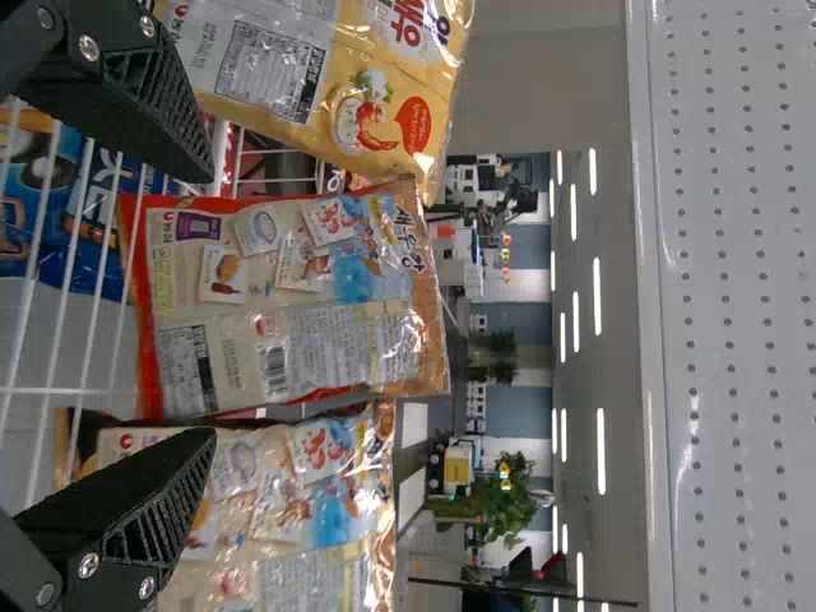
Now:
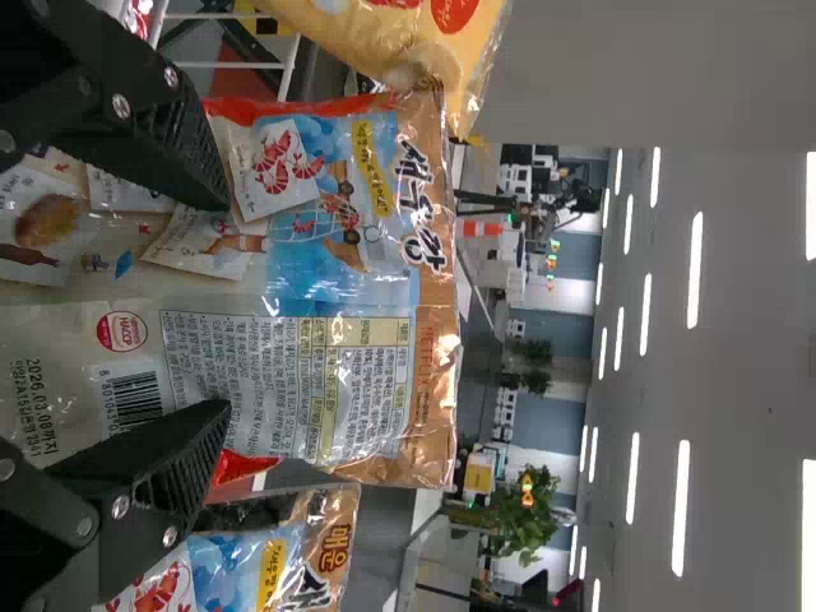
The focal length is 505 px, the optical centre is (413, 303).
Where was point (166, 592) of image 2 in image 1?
[319, 440]
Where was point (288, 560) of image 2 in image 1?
[364, 429]
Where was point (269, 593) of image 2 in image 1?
[358, 443]
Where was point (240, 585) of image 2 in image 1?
[347, 438]
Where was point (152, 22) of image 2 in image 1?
[231, 157]
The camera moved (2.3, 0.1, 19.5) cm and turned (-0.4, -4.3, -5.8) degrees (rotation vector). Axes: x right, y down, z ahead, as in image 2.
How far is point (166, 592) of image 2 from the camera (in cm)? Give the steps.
Same point in image 1: (319, 440)
Lens distortion: small
Without the rotation = (319, 440) rotated by (0.4, 4.3, 5.8) degrees = (345, 426)
Shift in x = 345 - 166 = 179 px
Pixels from centre = 345 - 413 = -68 px
Depth = (focal length * move right - pixels from centre * move ahead) / shift = (505 * 2.3 - (-68) * 19.5) / 179 = (1161.5 - (-1326)) / 179 = 2487.5 / 179 = 13.9 cm
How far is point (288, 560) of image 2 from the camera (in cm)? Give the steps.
Same point in image 1: (364, 429)
Lens distortion: small
Without the rotation = (364, 429) rotated by (0.4, 4.3, 5.8) degrees = (390, 421)
Shift in y = 421 - 560 = -139 px
Pixels from centre = 421 - 303 = 118 px
Depth = (focal length * move down - pixels from centre * move ahead) / shift = (505 * 0.1 - 118 * 19.5) / (-139) = (50.5 - 2301) / (-139) = -2250.5 / (-139) = 16.2 cm
